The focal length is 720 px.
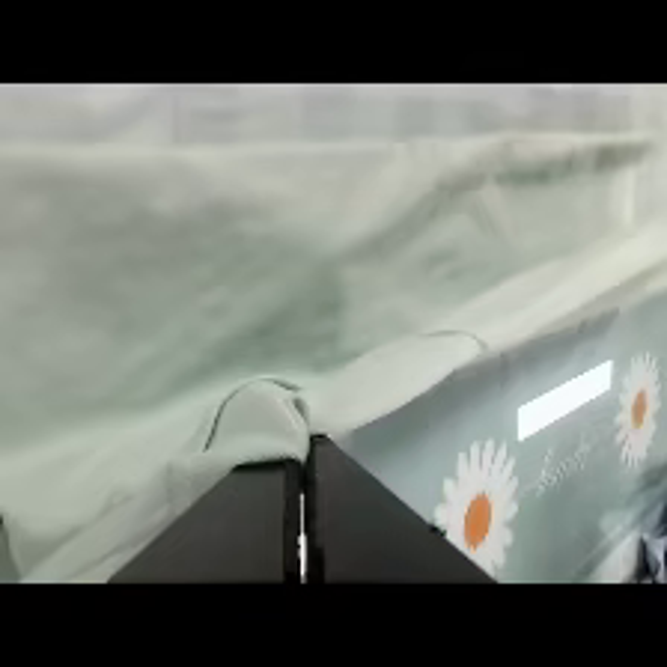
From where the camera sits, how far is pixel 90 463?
0.292 m

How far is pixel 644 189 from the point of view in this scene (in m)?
0.693

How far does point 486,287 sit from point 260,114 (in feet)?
0.781

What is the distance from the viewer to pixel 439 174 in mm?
449

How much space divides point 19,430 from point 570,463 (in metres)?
0.501

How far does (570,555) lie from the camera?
65.2 centimetres

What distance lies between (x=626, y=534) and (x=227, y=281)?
1.964ft

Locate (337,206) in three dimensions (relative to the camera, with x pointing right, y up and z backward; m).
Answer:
(0.015, 0.075, -0.387)

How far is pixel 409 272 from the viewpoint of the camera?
17.47 inches

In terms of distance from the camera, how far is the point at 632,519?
2.492 feet

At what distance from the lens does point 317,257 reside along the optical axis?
0.380 metres

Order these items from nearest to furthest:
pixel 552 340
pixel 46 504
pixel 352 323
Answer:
pixel 46 504
pixel 352 323
pixel 552 340

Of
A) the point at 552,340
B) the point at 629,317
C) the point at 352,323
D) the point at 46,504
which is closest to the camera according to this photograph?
the point at 46,504

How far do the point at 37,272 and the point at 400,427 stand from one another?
249 millimetres

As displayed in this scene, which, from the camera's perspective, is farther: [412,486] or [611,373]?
[611,373]

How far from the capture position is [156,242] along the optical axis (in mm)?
309

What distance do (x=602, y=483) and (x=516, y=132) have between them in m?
0.364

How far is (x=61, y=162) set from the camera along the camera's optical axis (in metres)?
0.274

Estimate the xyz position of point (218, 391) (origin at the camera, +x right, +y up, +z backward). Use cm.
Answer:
(-4.4, -2.2, -34.3)

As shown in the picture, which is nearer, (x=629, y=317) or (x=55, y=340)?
(x=55, y=340)

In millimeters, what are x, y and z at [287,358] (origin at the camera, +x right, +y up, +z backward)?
(-12, -7, -375)

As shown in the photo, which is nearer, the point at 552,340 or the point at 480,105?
the point at 480,105

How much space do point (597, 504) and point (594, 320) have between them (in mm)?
183
